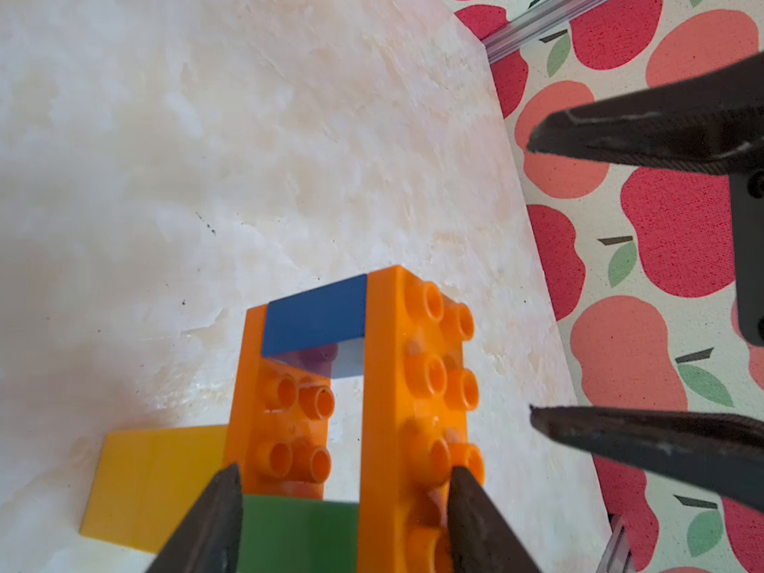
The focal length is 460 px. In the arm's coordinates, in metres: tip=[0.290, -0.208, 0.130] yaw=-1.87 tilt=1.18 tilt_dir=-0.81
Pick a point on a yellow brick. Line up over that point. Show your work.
Yellow brick: pixel (155, 472)
Where the gripper would land: (285, 484)
Error right in the image ≈ 0.002 m
Error up in the image ≈ 0.003 m
Image right, in the arm's axes = (cos(yaw), sin(yaw)) = (cos(-1.87), sin(-1.87)) = (-0.295, -0.956)
Image up, in the arm's axes = (-sin(yaw), cos(yaw)) = (0.956, -0.295)
Move = error right × image right + error up × image up = 0.002 × (-0.295, -0.956) + 0.003 × (0.956, -0.295) = (0.002, -0.003) m
Target = tip + move = (0.290, -0.208) + (0.002, -0.003) = (0.292, -0.211) m
Distance to move = √(0.002² + (-0.003)²) = 0.004 m
Lined up already (within 0.02 m)? 0.004 < 0.02, so yes
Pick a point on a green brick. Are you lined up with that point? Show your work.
Green brick: pixel (299, 534)
Where the gripper would land: (285, 484)
Error right in the image ≈ -0.008 m (measured in the arm's xy plane; from this camera angle, the point appears right of the landing spot)
Error up in the image ≈ -0.008 m
Image right, in the arm's axes = (cos(yaw), sin(yaw)) = (cos(-1.87), sin(-1.87)) = (-0.295, -0.956)
Image up, in the arm's axes = (-sin(yaw), cos(yaw)) = (0.956, -0.295)
Move = error right × image right + error up × image up = -0.008 × (-0.295, -0.956) + (-0.008) × (0.956, -0.295) = (-0.005, 0.010) m
Target = tip + move = (0.290, -0.208) + (-0.005, 0.010) = (0.285, -0.198) m
Distance to move = √((-0.005)² + 0.010²) = 0.011 m
Lined up (within 0.02 m)? 0.011 < 0.02, so yes
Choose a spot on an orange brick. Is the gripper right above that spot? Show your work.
Orange brick: pixel (421, 387)
Where the gripper would land: (285, 484)
Error right in the image ≈ -0.003 m
Error up in the image ≈ 0.016 m
Image right, in the arm's axes = (cos(yaw), sin(yaw)) = (cos(-1.87), sin(-1.87)) = (-0.295, -0.956)
Image up, in the arm's axes = (-sin(yaw), cos(yaw)) = (0.956, -0.295)
Move = error right × image right + error up × image up = -0.003 × (-0.295, -0.956) + 0.016 × (0.956, -0.295) = (0.016, -0.002) m
Target = tip + move = (0.290, -0.208) + (0.016, -0.002) = (0.306, -0.210) m
Distance to move = √(0.016² + (-0.002)²) = 0.016 m
Lined up (within 0.02 m)? 0.016 < 0.02, so yes
